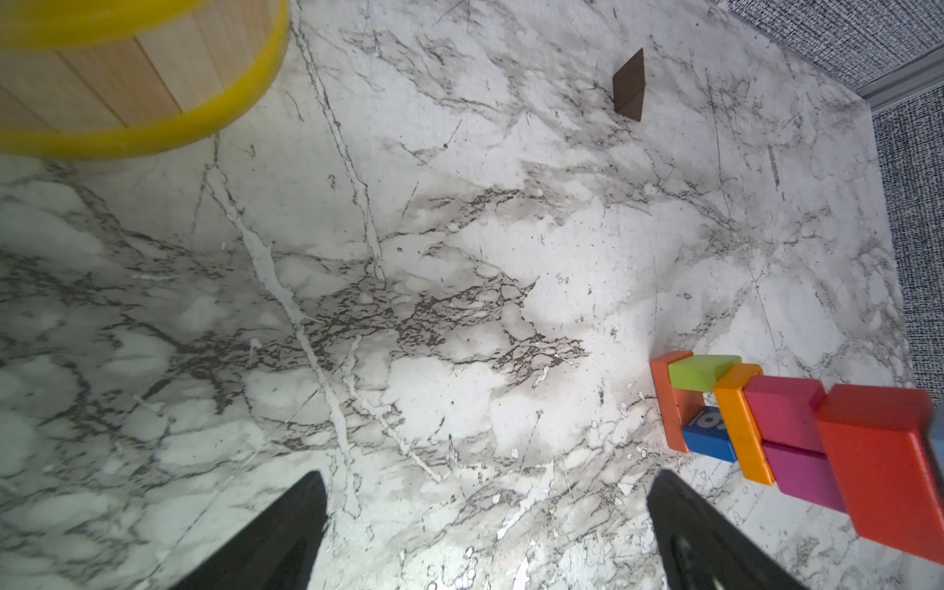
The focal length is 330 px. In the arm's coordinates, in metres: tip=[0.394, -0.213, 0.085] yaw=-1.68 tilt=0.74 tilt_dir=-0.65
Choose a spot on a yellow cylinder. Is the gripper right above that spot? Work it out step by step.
Yellow cylinder: at (126, 78)
Going straight down, the gripper lands at: (415, 435)
Offset right in the picture ≈ -0.106 m
Offset up in the picture ≈ 0.118 m
Picture right, in the arm's axes = (cos(yaw), sin(yaw)) = (cos(-1.68), sin(-1.68)) = (-0.109, -0.994)
Picture up, in the arm's axes = (-sin(yaw), cos(yaw)) = (0.994, -0.109)
Move = offset right * picture right + offset up * picture up = -0.106 * (-0.109, -0.994) + 0.118 * (0.994, -0.109) = (0.129, 0.093) m
New position = tip + move = (0.394, -0.213) + (0.129, 0.093) = (0.523, -0.120) m
Distance to move = sqrt(0.129^2 + 0.093^2) = 0.159 m
Lined up (within 0.02 m)? 0.159 >= 0.02, so no
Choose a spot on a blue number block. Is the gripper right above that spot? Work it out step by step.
Blue number block: at (706, 433)
Going straight down, the gripper lands at: (415, 435)
Offset right in the picture ≈ 0.179 m
Offset up in the picture ≈ -0.010 m
Picture right, in the arm's axes = (cos(yaw), sin(yaw)) = (cos(-1.68), sin(-1.68)) = (-0.109, -0.994)
Picture up, in the arm's axes = (-sin(yaw), cos(yaw)) = (0.994, -0.109)
Move = offset right * picture right + offset up * picture up = 0.179 * (-0.109, -0.994) + (-0.010) * (0.994, -0.109) = (-0.029, -0.177) m
New position = tip + move = (0.394, -0.213) + (-0.029, -0.177) = (0.365, -0.390) m
Distance to move = sqrt((-0.029)^2 + (-0.177)^2) = 0.179 m
Lined up (within 0.02 m)? 0.179 >= 0.02, so no
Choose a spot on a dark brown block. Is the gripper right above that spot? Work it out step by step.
Dark brown block: at (631, 76)
Going straight down, the gripper lands at: (415, 435)
Offset right in the picture ≈ 0.146 m
Offset up in the picture ≈ 0.224 m
Picture right, in the arm's axes = (cos(yaw), sin(yaw)) = (cos(-1.68), sin(-1.68)) = (-0.109, -0.994)
Picture up, in the arm's axes = (-sin(yaw), cos(yaw)) = (0.994, -0.109)
Move = offset right * picture right + offset up * picture up = 0.146 * (-0.109, -0.994) + 0.224 * (0.994, -0.109) = (0.207, -0.170) m
New position = tip + move = (0.394, -0.213) + (0.207, -0.170) = (0.601, -0.383) m
Distance to move = sqrt(0.207^2 + (-0.170)^2) = 0.268 m
Lined up (within 0.02 m)? 0.268 >= 0.02, so no
